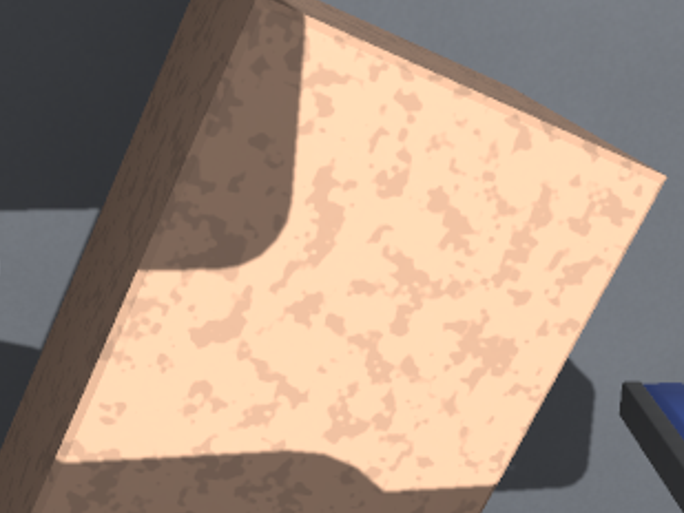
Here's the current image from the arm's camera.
1. Is it point (23, 421) or the box at (293, 346) that's farther from the camera? Answer in a sentence.
Seen from the camera, of point (23, 421) and the box at (293, 346) the further one is point (23, 421).
2. I want to know how far point (164, 71) is from the camera. Answer in a sentence.
The distance from the camera to point (164, 71) is 13.3 centimetres.
3. For this photo, is point (122, 32) or point (257, 390) closer to the camera? Answer in a sentence.
Point (122, 32) and point (257, 390) differ in depth, and the closer of them is point (257, 390).
4. How far off is point (58, 357) from whoever took this picture? Answer in a sentence.
The camera depth at point (58, 357) is 12.9 centimetres.
5. From this vantage point, how far off is point (167, 485)? Answer in a sentence.
The range from the camera to point (167, 485) is 10.8 centimetres.
